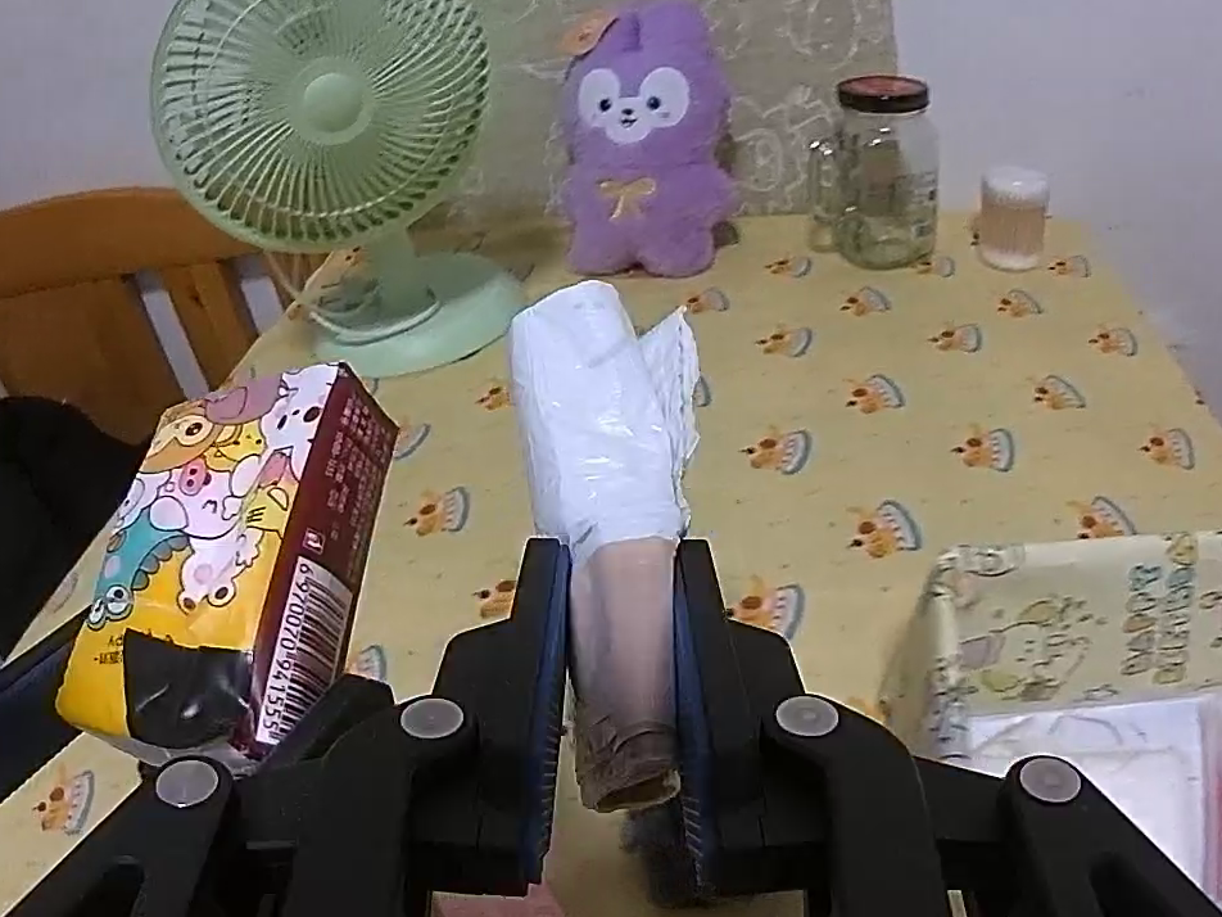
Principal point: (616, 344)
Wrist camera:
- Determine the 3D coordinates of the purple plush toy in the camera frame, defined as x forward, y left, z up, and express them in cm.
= (59.7, -2.4, 21.0)
